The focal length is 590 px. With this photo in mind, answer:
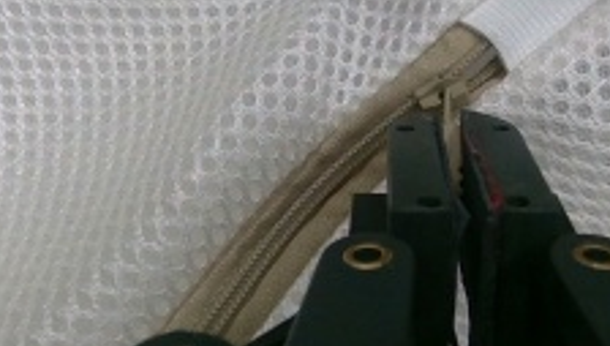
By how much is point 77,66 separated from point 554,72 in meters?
0.112

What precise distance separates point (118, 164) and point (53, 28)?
0.036 meters

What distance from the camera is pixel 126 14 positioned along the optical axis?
14.8 centimetres

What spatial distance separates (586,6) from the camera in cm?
12.3

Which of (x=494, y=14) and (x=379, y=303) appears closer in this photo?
(x=379, y=303)

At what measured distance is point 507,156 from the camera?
0.278ft

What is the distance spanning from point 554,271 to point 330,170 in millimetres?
61

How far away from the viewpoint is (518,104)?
120mm

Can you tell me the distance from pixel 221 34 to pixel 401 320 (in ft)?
0.331

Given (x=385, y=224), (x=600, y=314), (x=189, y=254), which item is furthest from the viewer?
(x=189, y=254)

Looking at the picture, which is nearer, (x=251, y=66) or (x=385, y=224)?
(x=385, y=224)

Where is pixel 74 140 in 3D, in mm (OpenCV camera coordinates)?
(-54, -8, 150)

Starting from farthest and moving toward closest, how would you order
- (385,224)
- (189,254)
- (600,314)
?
(189,254) → (385,224) → (600,314)

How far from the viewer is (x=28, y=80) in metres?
0.144

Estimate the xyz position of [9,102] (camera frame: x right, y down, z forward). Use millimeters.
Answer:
(-66, -16, 143)

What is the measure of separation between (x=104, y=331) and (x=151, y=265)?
0.014 meters

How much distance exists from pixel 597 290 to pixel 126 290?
0.085 meters

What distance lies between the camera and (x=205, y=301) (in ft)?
0.358

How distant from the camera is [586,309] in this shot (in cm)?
5.7

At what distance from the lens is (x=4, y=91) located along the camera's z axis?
0.469 ft

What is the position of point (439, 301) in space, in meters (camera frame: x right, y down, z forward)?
(0.018, 0.017, 0.077)

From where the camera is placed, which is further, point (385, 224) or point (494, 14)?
point (494, 14)

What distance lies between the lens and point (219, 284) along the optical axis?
0.111 meters
